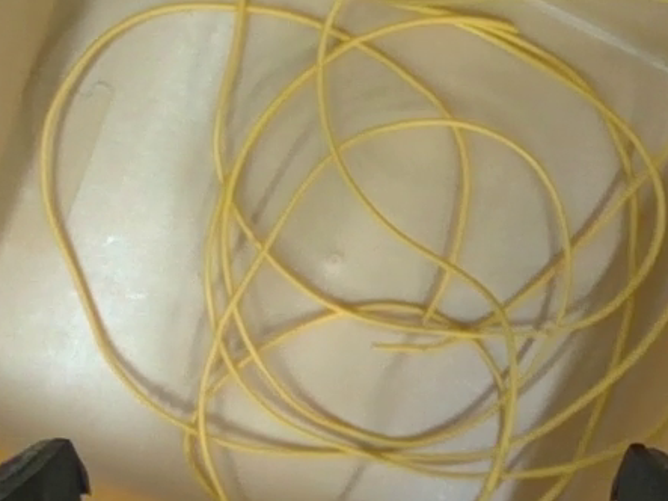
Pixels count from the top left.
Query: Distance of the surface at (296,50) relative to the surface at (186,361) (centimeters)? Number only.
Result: 9
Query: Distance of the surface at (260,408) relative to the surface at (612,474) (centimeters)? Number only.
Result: 10
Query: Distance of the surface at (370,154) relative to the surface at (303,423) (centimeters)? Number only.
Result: 8
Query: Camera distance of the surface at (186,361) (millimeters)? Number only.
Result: 283
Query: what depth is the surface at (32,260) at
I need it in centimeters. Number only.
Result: 28
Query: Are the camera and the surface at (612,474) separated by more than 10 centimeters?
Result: Yes
